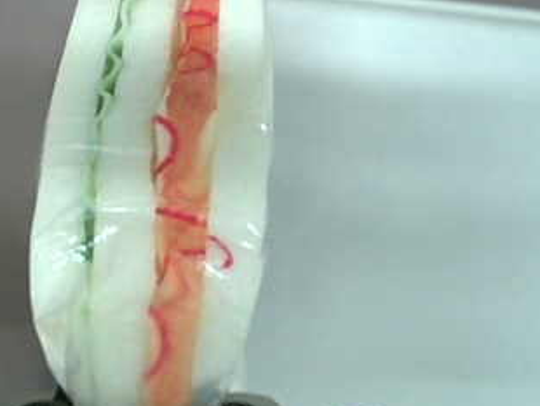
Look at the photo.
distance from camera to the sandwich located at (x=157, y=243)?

Roughly 13.4 centimeters.

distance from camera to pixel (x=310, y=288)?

Roughly 31.1 centimeters.

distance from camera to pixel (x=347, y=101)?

Roughly 28.4 centimeters.

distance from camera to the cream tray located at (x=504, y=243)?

Roughly 30.9 centimeters.

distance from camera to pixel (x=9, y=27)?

Roughly 26.4 centimeters.

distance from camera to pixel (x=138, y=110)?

Roughly 14.8 centimeters.

